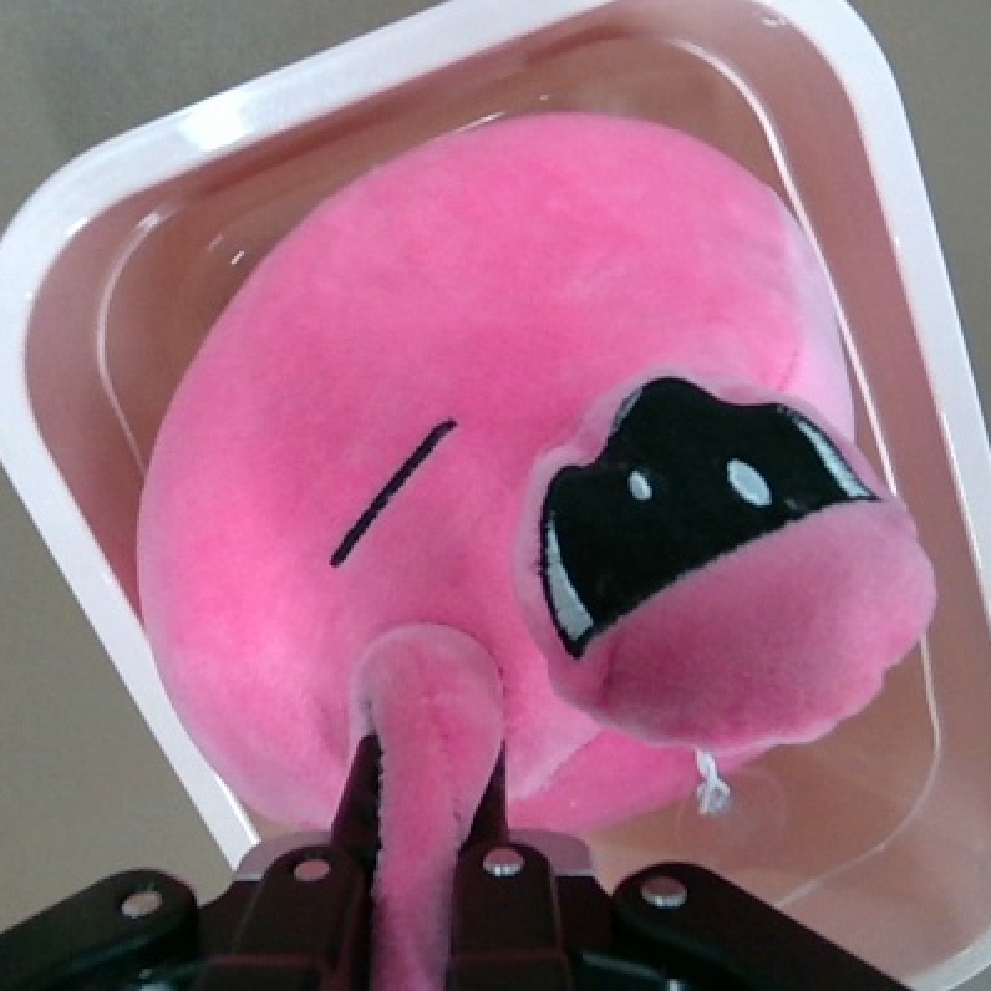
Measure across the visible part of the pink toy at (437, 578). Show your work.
Physical size ≈ 14.8 cm
Edge pixels: (193, 730), (835, 332)
Size in pixels = √((835 - 193)² + (730 - 332)²) = 755 px
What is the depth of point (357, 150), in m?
0.29
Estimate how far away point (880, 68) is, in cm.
22.8
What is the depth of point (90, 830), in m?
0.41
